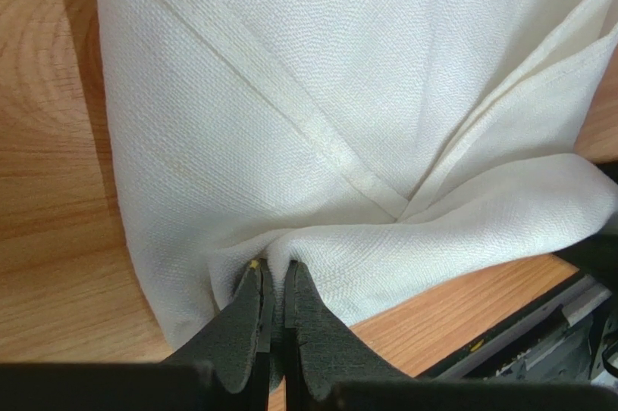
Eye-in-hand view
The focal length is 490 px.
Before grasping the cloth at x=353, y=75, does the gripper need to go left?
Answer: No.
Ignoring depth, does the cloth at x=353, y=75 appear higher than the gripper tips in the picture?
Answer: Yes.
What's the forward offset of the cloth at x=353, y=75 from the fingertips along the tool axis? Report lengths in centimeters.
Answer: 5.2 centimeters.
